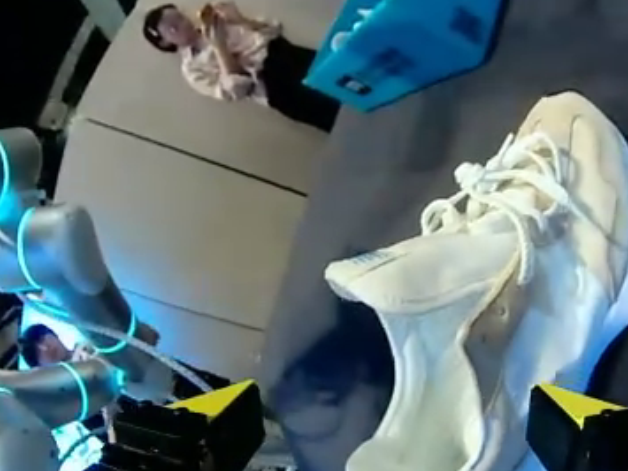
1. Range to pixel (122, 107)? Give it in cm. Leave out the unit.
166.4
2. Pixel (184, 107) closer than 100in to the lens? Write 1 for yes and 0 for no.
1
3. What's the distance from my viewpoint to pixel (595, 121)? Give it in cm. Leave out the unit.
16.5
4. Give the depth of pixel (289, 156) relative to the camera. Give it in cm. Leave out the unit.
190.1
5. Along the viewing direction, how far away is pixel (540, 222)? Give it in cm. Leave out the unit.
15.4
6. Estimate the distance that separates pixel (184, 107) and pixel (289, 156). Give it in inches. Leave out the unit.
24.1
